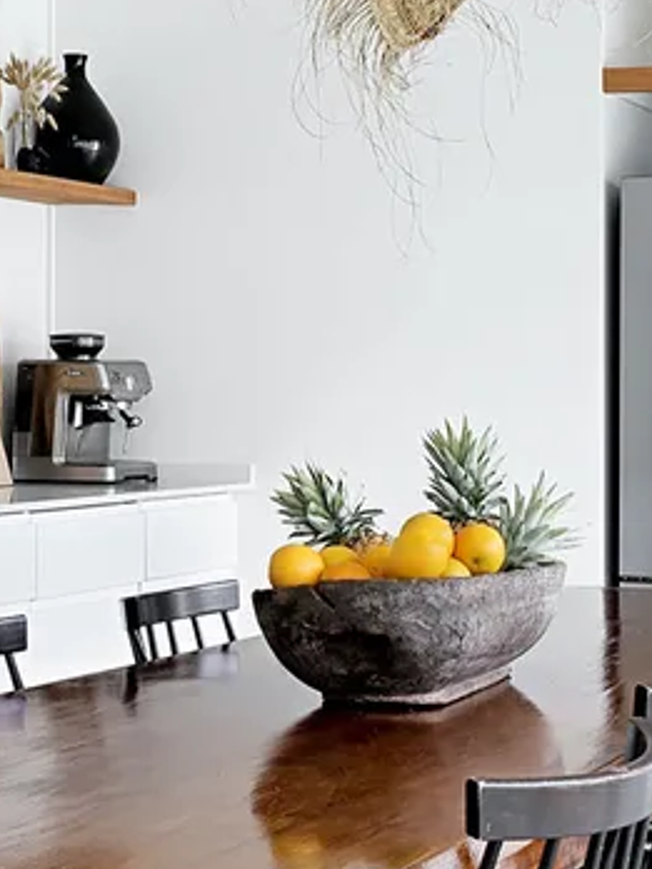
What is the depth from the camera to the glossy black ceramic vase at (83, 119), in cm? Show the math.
Edge pixels: (78, 53), (78, 182)
True span parallel to the image plane ≈ 37.8 cm
Apparent span = 182 - 53 = 129 px
Focal length ≈ 2240 px
Distance from the camera = focal length × true span / apparent span = 2240 × 37.8 / 129 = 656.4 cm
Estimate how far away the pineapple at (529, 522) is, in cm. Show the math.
Edge pixels: (537, 476), (537, 567)
True span parallel to the image plane ≈ 13.2 cm
Apparent span = 567 - 476 = 91 px
Distance from the camera = focal length × true span / apparent span = 2240 × 13.2 / 91 = 324.9 cm
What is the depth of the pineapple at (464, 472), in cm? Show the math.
Edge pixels: (462, 418), (462, 526)
True span parallel to the image plane ≈ 15.8 cm
Apparent span = 526 - 418 = 108 px
Distance from the camera = focal length × true span / apparent span = 2240 × 15.8 / 108 = 327.7 cm
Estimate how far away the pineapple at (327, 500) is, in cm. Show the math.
Edge pixels: (276, 511), (378, 511)
True span parallel to the image plane ≈ 14.6 cm
Apparent span = 378 - 276 = 102 px
Distance from the camera = focal length × true span / apparent span = 2240 × 14.6 / 102 = 320.6 cm
